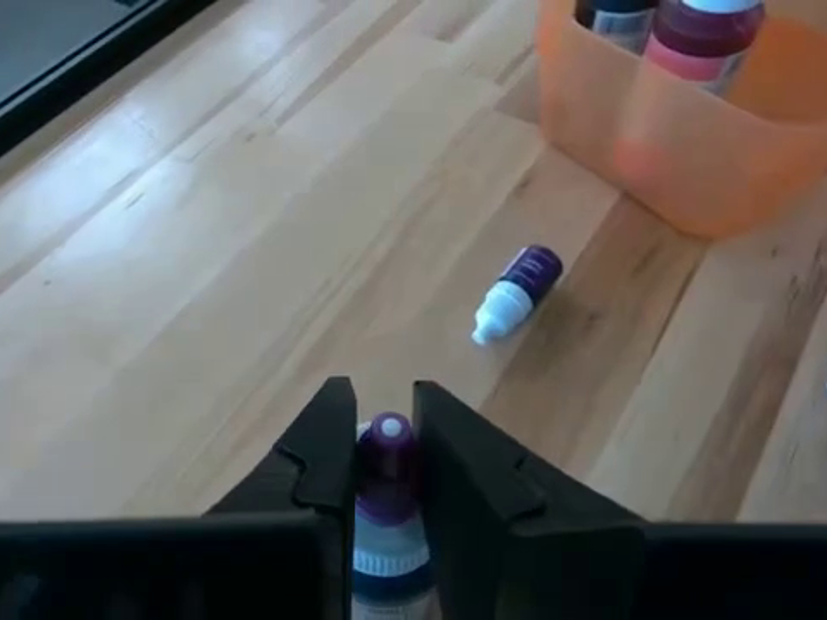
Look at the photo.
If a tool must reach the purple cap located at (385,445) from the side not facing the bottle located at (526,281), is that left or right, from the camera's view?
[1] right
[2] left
2
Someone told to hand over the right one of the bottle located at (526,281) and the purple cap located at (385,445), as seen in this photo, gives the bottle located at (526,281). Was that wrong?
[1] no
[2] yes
1
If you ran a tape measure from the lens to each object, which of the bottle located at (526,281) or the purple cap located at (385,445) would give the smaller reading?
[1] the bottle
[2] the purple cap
2
